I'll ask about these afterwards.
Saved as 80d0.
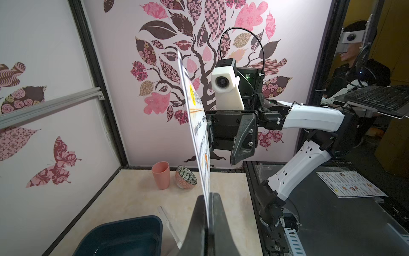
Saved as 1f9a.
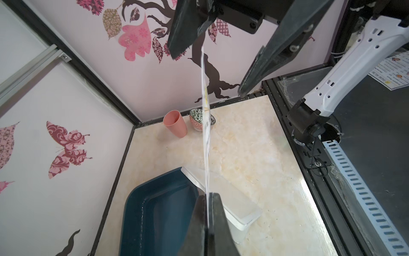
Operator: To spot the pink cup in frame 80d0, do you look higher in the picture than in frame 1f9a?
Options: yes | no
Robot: no
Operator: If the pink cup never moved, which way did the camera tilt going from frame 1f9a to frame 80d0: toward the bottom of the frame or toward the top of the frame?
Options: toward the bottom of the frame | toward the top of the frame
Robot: toward the top of the frame
